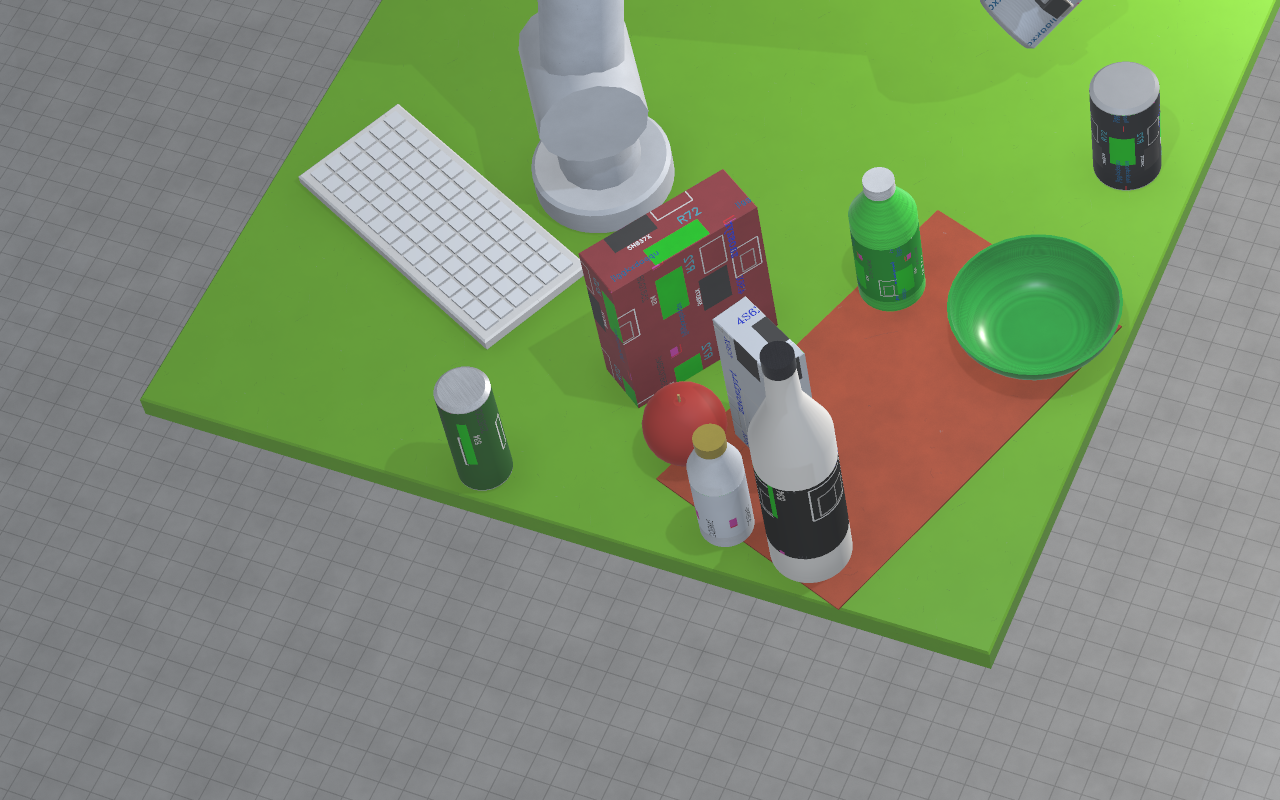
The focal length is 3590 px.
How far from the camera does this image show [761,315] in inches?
126.71

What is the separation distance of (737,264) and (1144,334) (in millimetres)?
1300

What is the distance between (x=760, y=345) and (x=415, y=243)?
1.594 feet

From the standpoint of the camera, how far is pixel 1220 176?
464.6 cm

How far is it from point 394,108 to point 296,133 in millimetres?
1276

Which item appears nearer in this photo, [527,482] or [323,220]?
[527,482]

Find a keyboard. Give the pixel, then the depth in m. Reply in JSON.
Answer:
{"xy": [443, 225], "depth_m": 3.547}

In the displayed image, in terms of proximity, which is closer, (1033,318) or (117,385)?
(1033,318)

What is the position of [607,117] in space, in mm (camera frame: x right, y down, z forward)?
(-31, -268, 3412)

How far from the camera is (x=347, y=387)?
3468 mm

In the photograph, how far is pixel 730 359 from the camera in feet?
10.660

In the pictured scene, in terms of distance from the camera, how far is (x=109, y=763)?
4357mm

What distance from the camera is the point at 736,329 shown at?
321.3cm

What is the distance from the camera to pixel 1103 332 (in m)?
3.359

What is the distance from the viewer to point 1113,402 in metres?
4.464

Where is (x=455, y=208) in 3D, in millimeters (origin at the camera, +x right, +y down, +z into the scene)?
(-183, -190, 3561)

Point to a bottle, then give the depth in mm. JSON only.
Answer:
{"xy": [719, 488], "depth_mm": 3223}

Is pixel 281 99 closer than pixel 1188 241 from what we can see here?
No

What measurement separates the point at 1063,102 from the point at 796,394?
2.058 ft
